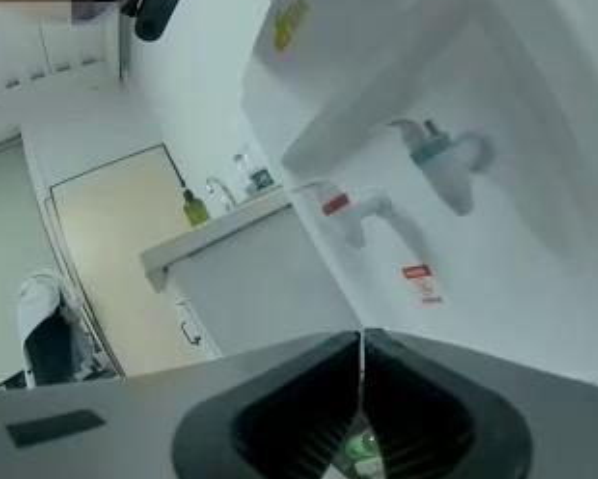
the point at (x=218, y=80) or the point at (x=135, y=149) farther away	The point at (x=135, y=149).
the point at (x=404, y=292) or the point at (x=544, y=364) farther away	The point at (x=404, y=292).
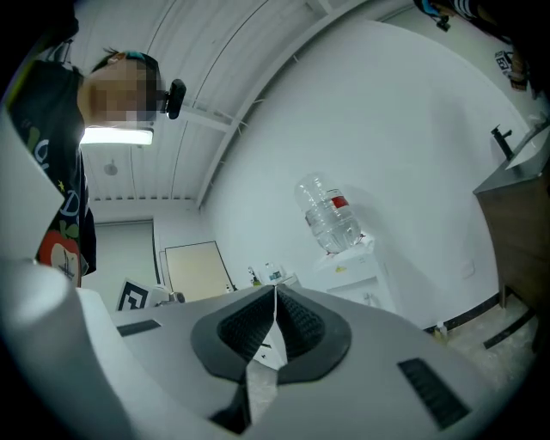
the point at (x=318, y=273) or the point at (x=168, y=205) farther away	The point at (x=168, y=205).
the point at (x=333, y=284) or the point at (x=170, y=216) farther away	The point at (x=170, y=216).
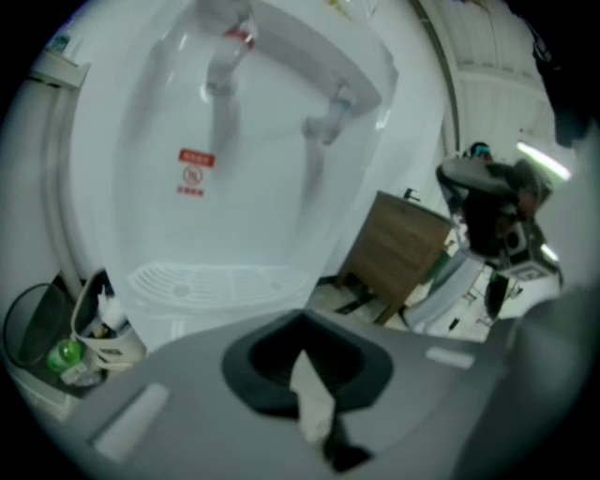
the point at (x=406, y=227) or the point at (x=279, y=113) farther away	The point at (x=406, y=227).
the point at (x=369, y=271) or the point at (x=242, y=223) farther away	The point at (x=369, y=271).
